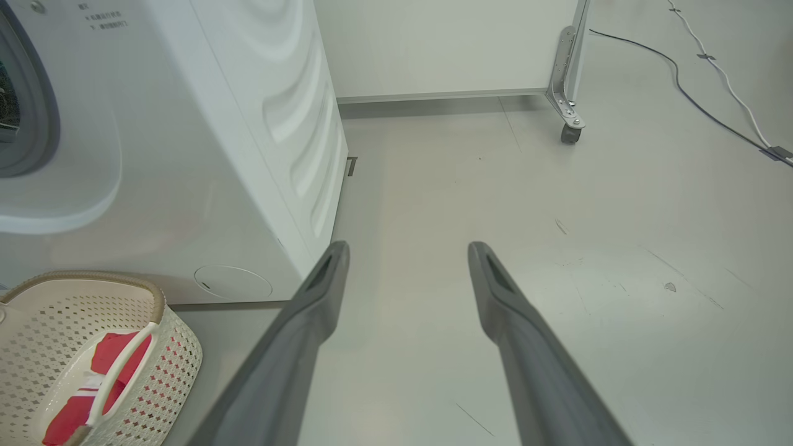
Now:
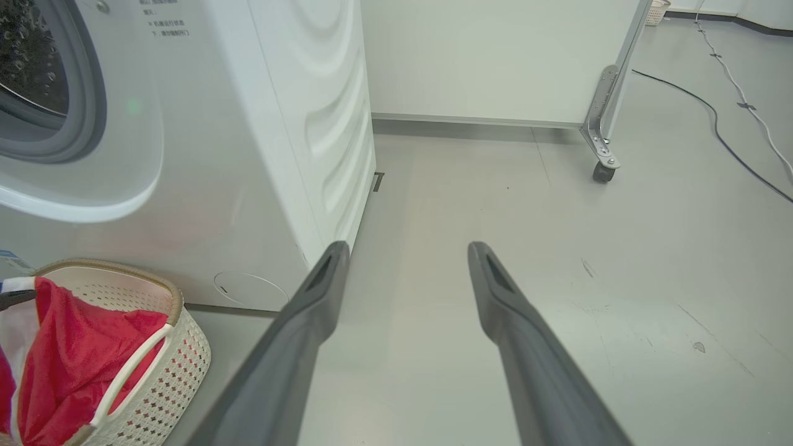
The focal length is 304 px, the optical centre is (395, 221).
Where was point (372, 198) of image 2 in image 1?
[347, 183]
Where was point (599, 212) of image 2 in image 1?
[569, 173]
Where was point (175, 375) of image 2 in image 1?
[166, 372]
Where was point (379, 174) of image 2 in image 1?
[352, 159]
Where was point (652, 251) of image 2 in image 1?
[620, 203]
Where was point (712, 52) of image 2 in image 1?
[671, 7]
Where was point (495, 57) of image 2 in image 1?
[454, 29]
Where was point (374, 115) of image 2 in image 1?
[339, 100]
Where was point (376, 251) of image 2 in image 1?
[356, 233]
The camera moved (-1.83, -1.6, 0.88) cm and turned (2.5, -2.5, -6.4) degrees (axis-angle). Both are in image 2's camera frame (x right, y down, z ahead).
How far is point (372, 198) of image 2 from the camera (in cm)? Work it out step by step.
Match in image 1: (347, 183)
Lens distortion: small
Corrected for the turn = (347, 183) rotated by (-2.5, 2.5, 6.4) degrees = (364, 192)
Disparity in x = 364 - 372 = -8 px, too small to triangulate
Depth by eye ~ 71.8 cm
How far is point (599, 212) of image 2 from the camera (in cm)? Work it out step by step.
Match in image 1: (569, 173)
Lens distortion: small
Corrected for the turn = (569, 173) rotated by (-2.5, 2.5, 6.4) degrees = (590, 206)
Disparity in x = 590 - 599 = -9 px, too small to triangulate
Depth by eye ~ 67.9 cm
